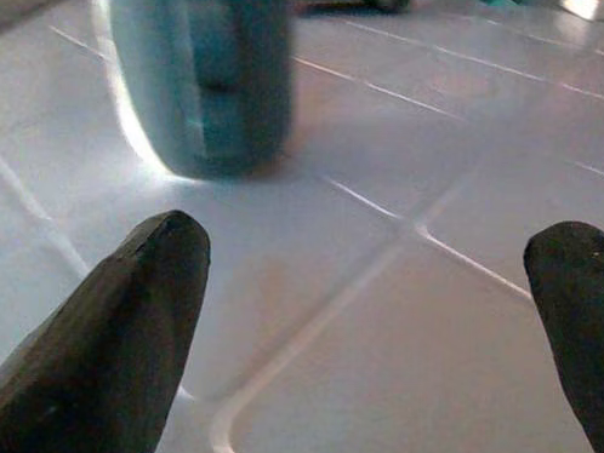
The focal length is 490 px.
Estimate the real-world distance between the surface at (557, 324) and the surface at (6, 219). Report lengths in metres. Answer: 0.208 metres
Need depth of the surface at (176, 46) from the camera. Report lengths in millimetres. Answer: 181 millimetres
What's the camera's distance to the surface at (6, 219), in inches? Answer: 8.2 inches
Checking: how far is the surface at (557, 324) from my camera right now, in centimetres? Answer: 8.6 centimetres
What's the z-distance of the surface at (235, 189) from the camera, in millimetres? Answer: 221 millimetres
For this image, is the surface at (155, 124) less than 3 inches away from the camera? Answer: No
